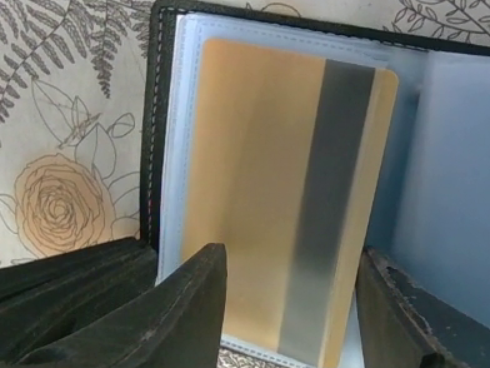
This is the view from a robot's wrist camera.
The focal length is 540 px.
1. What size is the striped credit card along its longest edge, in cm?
8.5 cm
